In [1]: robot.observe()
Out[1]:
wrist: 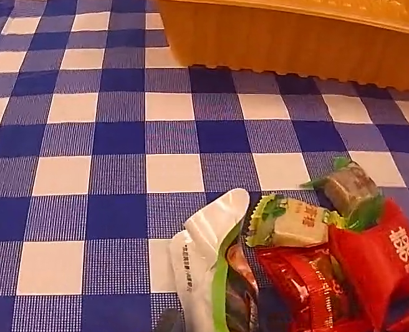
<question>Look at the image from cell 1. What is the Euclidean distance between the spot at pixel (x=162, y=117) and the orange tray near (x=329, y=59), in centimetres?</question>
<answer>11.4</answer>
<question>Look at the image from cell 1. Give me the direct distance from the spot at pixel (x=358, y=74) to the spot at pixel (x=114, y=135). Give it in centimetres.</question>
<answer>16.5</answer>
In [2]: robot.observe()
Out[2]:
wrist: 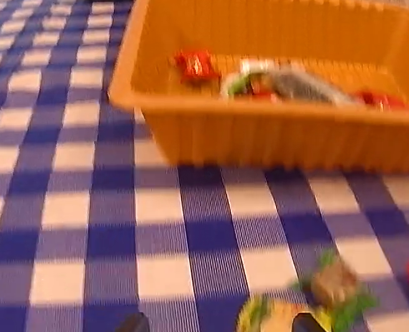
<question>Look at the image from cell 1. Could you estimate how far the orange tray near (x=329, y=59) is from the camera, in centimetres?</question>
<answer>28.6</answer>
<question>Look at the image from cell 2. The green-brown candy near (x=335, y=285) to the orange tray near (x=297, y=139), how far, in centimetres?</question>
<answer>10.3</answer>
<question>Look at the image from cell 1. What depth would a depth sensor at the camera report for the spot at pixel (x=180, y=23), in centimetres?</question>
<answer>26.3</answer>
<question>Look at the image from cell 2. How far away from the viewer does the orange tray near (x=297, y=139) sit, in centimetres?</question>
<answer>28.6</answer>
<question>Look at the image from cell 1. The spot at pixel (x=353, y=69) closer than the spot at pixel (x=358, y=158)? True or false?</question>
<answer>false</answer>
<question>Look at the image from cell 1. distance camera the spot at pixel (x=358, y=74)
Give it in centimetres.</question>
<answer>29.8</answer>
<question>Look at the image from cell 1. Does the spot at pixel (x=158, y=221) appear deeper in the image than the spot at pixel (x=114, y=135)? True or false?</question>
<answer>false</answer>
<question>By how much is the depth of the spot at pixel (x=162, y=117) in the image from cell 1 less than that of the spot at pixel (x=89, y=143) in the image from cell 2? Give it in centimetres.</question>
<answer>6.2</answer>
